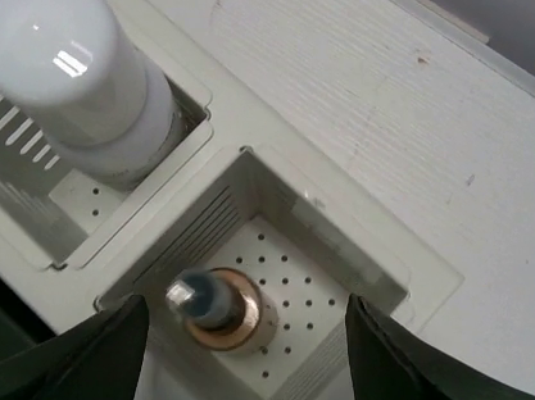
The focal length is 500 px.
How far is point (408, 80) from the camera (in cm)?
30.9
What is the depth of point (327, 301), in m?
0.272
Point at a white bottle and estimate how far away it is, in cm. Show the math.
Position in the image: (59, 57)
Opposite edges: (36, 121), (125, 36)
Size in the image = sqrt((125 - 36)^2 + (121 - 36)^2) = 123 px
Actual size ≈ 3.2 cm
Distance = focal length * actual size / size in the image = 500 * 3.2 / 123 = 13.0 cm
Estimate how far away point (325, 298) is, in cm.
27.2
